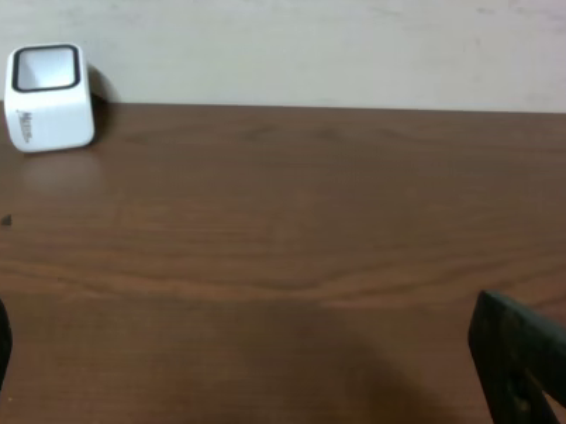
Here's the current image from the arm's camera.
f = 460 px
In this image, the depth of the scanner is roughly 47.5 cm.
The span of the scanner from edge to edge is 8.7 cm.
